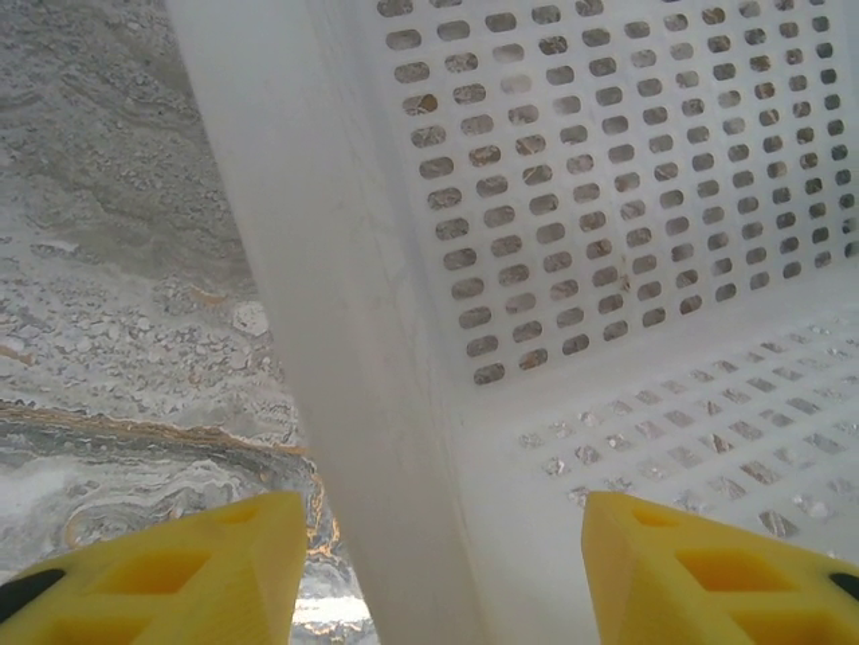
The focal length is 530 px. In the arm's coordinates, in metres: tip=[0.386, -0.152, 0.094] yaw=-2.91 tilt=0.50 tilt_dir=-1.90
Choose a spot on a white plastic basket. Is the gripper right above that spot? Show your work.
White plastic basket: pixel (550, 231)
Spot straight below the gripper: (443, 521)
Offset right in the picture ≈ 0.056 m
Offset up in the picture ≈ 0.062 m
Picture right, in the arm's axes = (cos(yaw), sin(yaw)) = (cos(-2.91), sin(-2.91)) = (-0.973, -0.230)
Picture up, in the arm's axes = (-sin(yaw), cos(yaw)) = (0.230, -0.973)
Move = offset right × picture right + offset up × picture up = 0.056 × (-0.973, -0.230) + 0.062 × (0.230, -0.973) = (-0.040, -0.073) m
New position = tip + move = (0.386, -0.152) + (-0.040, -0.073) = (0.346, -0.225) m
Length of the move = √((-0.040)² + (-0.073)²) = 0.083 m
Lined up (within 0.02 m)? 0.083 ≥ 0.02, so no
